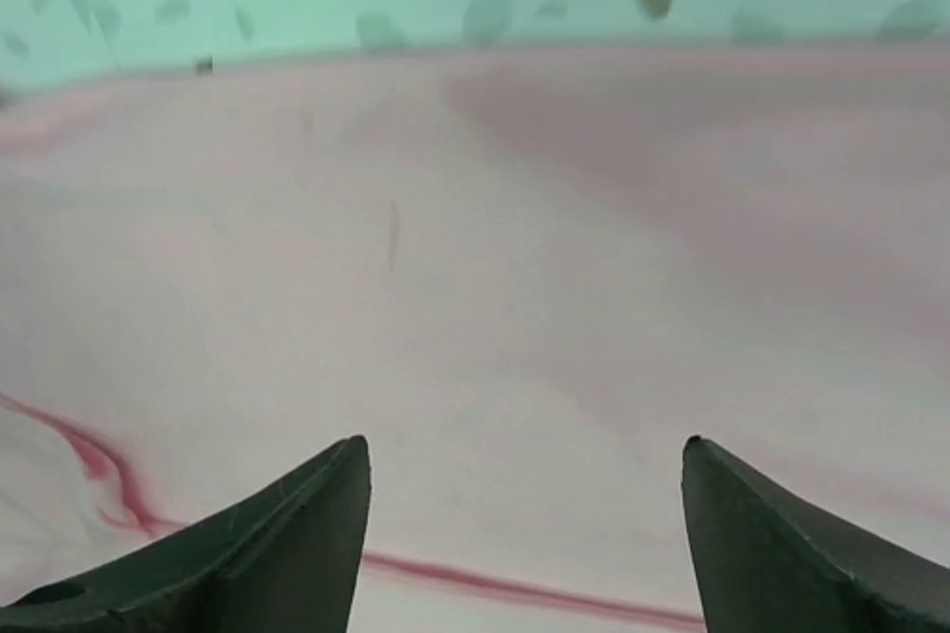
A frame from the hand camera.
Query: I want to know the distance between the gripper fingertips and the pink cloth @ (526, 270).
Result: 10.0 cm from the fingertips.
